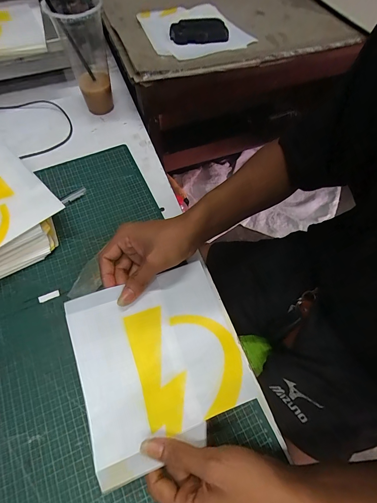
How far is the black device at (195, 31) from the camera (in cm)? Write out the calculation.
Opposite edges: (169, 33), (228, 30)
Actual size ~ 11.2 cm
Size in pixels = sqrt((228 - 169)**2 + (33 - 30)**2) = 59 px
Focal length ~ 300 px
Distance = focal length * actual size / size in pixels = 300 * 11.2 / 59 = 56.9 cm
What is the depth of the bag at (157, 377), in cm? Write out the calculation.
Opposite edges: (100, 290), (156, 469)
Actual size ~ 20.6 cm
Size in pixels = sqrt((156 - 100)**2 + (469 - 290)**2) = 188 px
Distance = focal length * actual size / size in pixels = 300 * 20.6 / 188 = 32.9 cm
